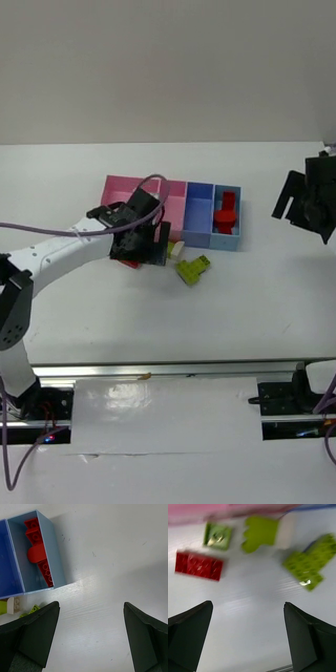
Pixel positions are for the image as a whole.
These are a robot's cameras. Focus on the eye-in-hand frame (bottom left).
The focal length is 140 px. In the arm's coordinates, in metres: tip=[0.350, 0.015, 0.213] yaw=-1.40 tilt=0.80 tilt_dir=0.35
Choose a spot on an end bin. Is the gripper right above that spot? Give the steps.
End bin: at (18, 560)
Where the gripper would land: (108, 587)
Error right in the picture ≈ -0.192 m
Error up in the picture ≈ 0.065 m
Picture right, in the arm's axes = (cos(yaw), sin(yaw)) = (cos(-1.40), sin(-1.40)) = (0.170, -0.985)
Picture up, in the arm's axes = (-sin(yaw), cos(yaw)) = (0.985, 0.170)
Move = error right × picture right + error up × picture up = -0.192 × (0.170, -0.985) + 0.065 × (0.985, 0.170) = (0.031, 0.200) m
Goal = tip + move = (0.350, 0.015) + (0.031, 0.200) = (0.381, 0.215) m
Distance to move = √(0.031² + 0.200²) = 0.202 m
Lined up (within 0.02 m)? 0.202 ≥ 0.02, so no
